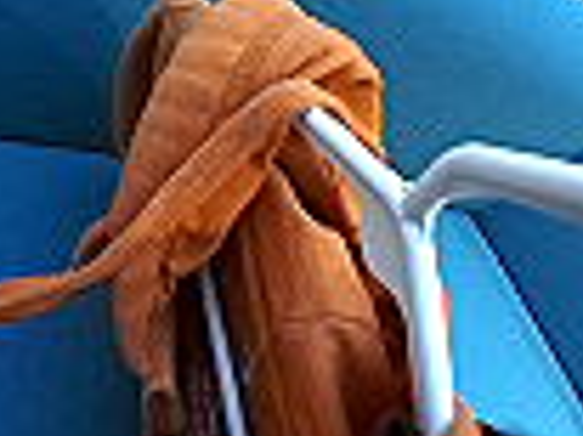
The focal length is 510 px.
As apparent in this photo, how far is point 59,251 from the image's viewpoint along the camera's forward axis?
0.41m

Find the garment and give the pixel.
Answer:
[234,150]

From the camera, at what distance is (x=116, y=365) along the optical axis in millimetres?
389

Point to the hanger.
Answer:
(410, 251)

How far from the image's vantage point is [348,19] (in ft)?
1.35

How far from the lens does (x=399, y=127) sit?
545 millimetres
